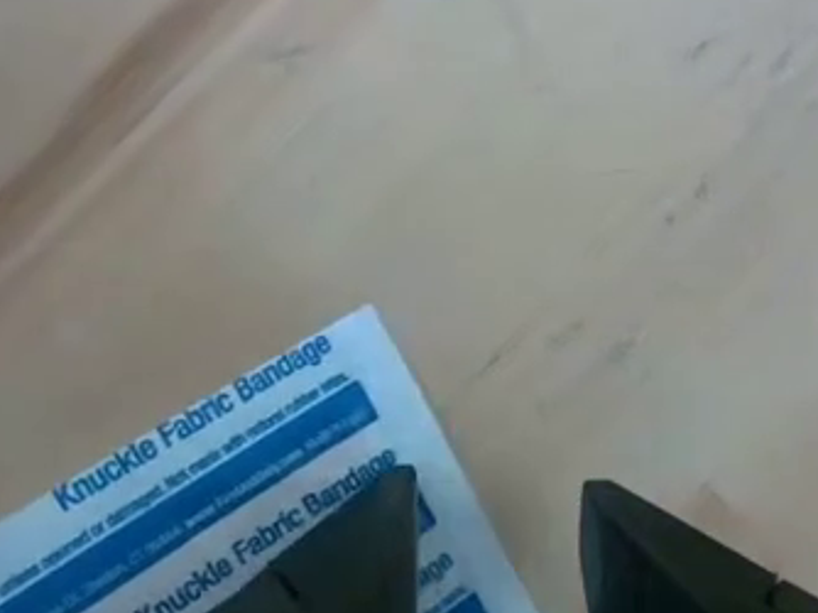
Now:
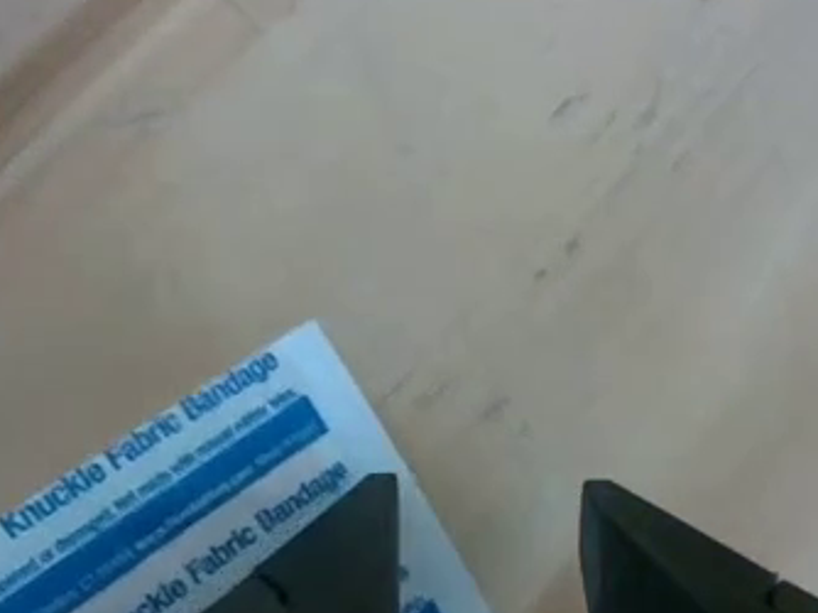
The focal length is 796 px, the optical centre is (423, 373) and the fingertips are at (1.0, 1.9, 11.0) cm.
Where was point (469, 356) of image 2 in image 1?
[567, 315]
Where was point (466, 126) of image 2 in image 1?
[596, 69]
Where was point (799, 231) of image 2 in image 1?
out of view
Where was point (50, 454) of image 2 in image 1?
[114, 427]
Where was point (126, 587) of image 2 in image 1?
[174, 563]
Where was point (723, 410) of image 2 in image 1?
out of view
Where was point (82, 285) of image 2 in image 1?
[194, 240]
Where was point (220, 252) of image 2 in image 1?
[330, 208]
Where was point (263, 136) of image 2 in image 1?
[396, 78]
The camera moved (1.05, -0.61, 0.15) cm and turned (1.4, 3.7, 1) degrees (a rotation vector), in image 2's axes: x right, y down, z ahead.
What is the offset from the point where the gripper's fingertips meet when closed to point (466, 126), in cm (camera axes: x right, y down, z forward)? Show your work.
Same point in image 1: (596, 69)
Lens distortion: small
With the camera's turn undone = (596, 69) rotated by (-1.4, -3.7, -1) degrees = (537, 92)
Shift in x = 537 - 466 = 71 px
Pixels from centre = 537 - 423 = 114 px
Depth = (focal length * move right - pixels from centre * move ahead) / shift = (796 * 1.05 - 114 * 0.15) / 71 = (835.8 - 17.1) / 71 = 818.7 / 71 = 11.5 cm
Right of the camera = (x - centre x) * depth / focal length = (466 - 423) * 11.5 / 796 = 0.6 cm
Down from the camera = (y - centre y) * depth / focal length = (126 - 373) * 11.5 / 796 = -3.6 cm
From the fingertips = (right, down, depth) - fingertips = (0.6, -3.6, 11.5) - (1.0, 1.9, 11.0) = (-0.4, -5.5, 0.5) cm
If I closed now, would that point be between the fingertips? no
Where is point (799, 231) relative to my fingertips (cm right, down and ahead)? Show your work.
Same point in image 1: out of view, so can't triangulate
Estimated depth: about 14.2 cm
Right of the camera = (x - centre x) * depth / focal length = (799 - 423) * 14.2 / 796 = 6.7 cm
Down from the camera = (y - centre y) * depth / focal length = (231 - 373) * 14.2 / 796 = -2.5 cm
From the fingertips = (right, down, depth) - fingertips = (6.7, -2.5, 14.2) - (1.0, 1.9, 11.0) = (5.7, -4.4, 3.2) cm
If I closed now, would that point be between the fingertips? no
